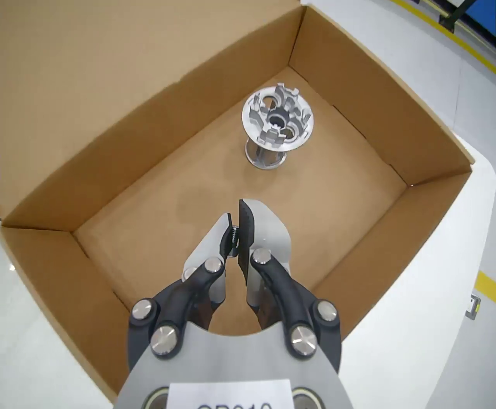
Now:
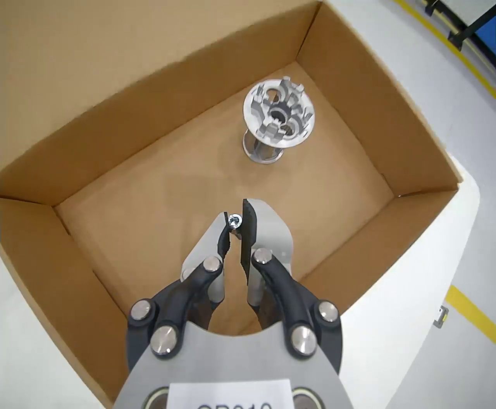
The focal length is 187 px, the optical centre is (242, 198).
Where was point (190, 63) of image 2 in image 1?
[187, 82]
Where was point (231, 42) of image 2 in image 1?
[223, 58]
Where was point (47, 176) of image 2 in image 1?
[63, 203]
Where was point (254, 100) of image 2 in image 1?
[251, 109]
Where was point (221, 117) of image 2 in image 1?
[221, 129]
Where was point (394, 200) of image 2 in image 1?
[407, 190]
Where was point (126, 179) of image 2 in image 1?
[137, 199]
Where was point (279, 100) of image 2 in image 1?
[276, 105]
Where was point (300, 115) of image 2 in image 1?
[299, 117]
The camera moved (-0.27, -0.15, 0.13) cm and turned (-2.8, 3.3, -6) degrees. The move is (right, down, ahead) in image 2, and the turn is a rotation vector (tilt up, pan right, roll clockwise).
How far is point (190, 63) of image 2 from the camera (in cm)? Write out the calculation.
Match in image 1: (187, 82)
Lens distortion: small
With the camera's turn undone = (187, 82) rotated by (2.8, -3.3, 6) degrees = (187, 61)
Parallax in x = 187 - 190 = -3 px, too small to triangulate
Depth: about 13.4 cm
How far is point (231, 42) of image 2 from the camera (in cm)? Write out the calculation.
Match in image 1: (223, 58)
Lens distortion: too large to triangulate
Depth: about 13.9 cm
